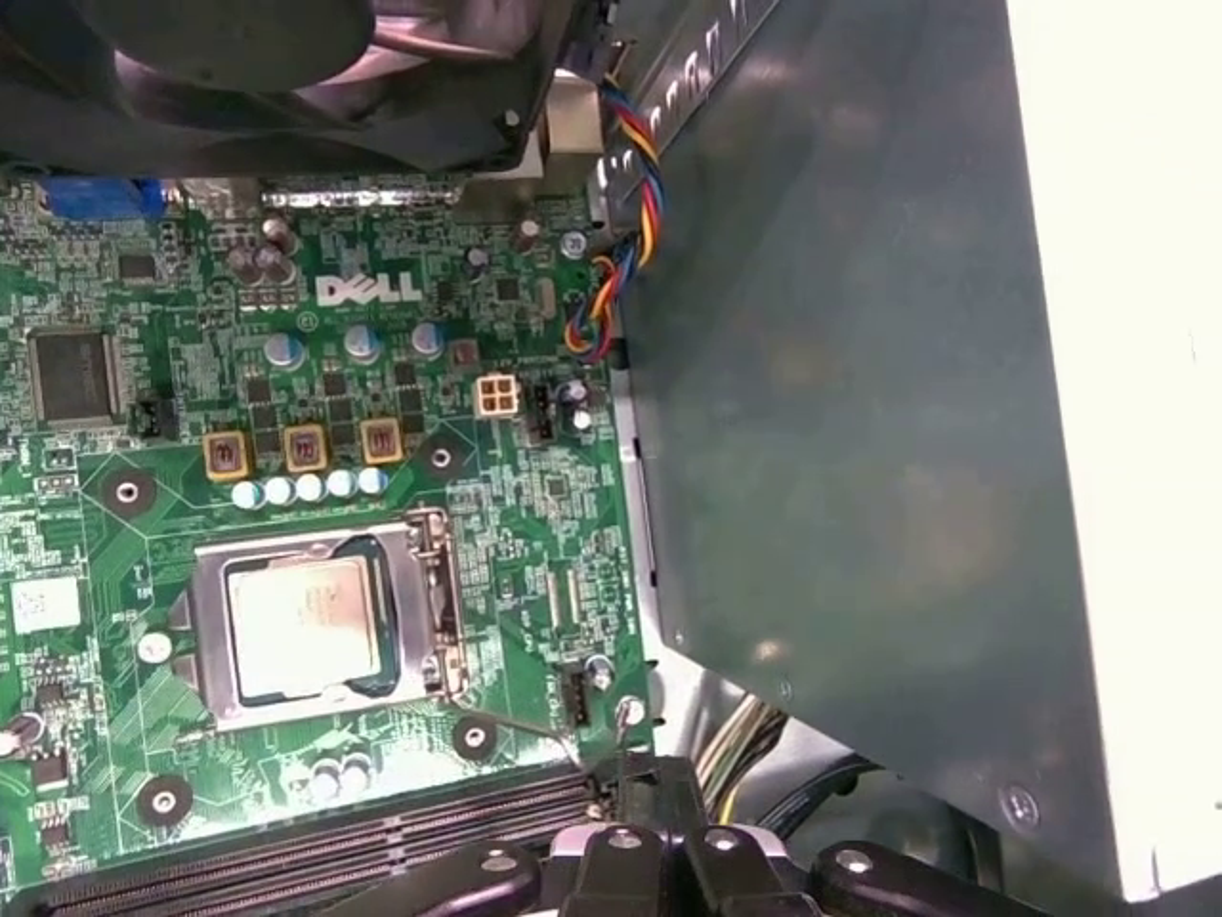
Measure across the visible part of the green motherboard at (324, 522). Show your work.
Real span ≈ 15.5 cm
Opposite edges: (324, 211), (324, 810)
Span in pixels = 810 − 211 = 599 px
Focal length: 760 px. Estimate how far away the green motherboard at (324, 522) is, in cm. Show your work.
Distance from the camera = focal length × real span ÷ span in pixels = 760 × 15.5 ÷ 599 = 19.7 cm
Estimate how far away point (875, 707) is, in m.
0.124
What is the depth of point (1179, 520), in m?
0.085
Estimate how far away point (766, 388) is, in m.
0.148
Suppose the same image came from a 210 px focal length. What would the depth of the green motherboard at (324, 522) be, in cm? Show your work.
Distance from the camera = focal length × real span ÷ span in pixels = 210 × 15.5 ÷ 599 = 5.4 cm
